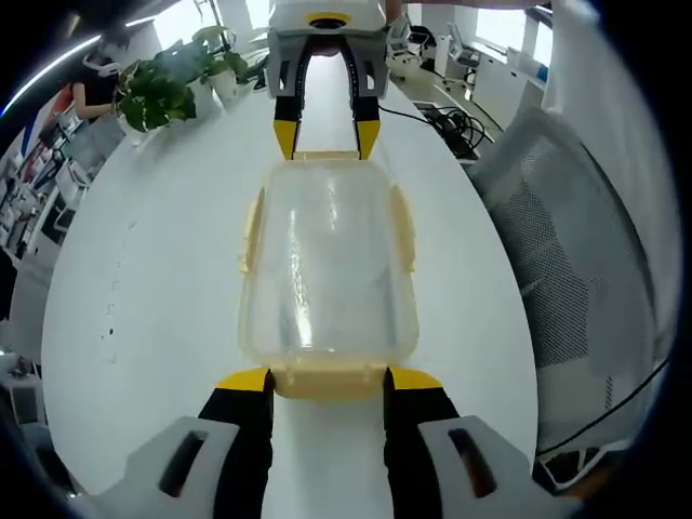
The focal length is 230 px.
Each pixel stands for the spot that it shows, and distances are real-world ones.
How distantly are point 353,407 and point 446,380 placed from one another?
0.093m

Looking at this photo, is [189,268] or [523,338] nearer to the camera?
[523,338]

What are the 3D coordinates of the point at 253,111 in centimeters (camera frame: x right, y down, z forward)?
(-21.7, -37.2, 45.1)

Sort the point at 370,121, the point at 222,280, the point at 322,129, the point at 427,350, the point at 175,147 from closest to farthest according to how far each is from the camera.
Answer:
the point at 370,121 < the point at 427,350 < the point at 222,280 < the point at 322,129 < the point at 175,147

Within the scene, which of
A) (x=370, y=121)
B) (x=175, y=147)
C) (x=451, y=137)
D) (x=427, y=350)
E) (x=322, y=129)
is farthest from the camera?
(x=451, y=137)

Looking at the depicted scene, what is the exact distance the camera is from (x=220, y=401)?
69 mm

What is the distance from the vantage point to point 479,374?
0.183 metres

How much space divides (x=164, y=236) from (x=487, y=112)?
2983 millimetres

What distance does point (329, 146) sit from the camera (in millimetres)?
350

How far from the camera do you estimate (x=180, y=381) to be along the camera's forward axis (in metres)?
0.199

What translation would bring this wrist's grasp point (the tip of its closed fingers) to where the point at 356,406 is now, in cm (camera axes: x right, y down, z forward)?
(1.6, 8.4, 6.0)

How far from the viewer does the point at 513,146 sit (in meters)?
0.231

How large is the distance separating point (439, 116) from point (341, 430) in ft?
2.536

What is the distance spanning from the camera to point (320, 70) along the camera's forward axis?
562 mm

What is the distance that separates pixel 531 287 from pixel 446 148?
268 mm

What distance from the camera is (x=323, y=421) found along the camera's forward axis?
17.9 centimetres

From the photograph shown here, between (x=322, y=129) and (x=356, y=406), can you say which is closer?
(x=356, y=406)

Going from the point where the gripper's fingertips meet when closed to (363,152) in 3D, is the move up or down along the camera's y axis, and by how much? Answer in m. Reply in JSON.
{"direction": "up", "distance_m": 0.150}

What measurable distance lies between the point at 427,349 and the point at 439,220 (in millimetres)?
158

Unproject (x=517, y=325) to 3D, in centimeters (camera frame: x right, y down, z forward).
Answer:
(20.1, 7.3, 19.8)

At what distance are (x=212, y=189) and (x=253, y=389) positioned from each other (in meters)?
0.350

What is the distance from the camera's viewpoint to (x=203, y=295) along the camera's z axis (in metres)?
0.245

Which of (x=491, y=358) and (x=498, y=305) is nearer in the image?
(x=491, y=358)

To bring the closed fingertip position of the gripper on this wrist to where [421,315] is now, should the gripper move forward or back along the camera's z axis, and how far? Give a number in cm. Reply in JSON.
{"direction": "forward", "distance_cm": 9.3}

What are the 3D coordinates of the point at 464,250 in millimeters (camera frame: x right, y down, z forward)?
(146, -14, 246)

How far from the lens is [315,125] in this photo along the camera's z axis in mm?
386

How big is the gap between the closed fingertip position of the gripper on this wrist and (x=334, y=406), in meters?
0.104
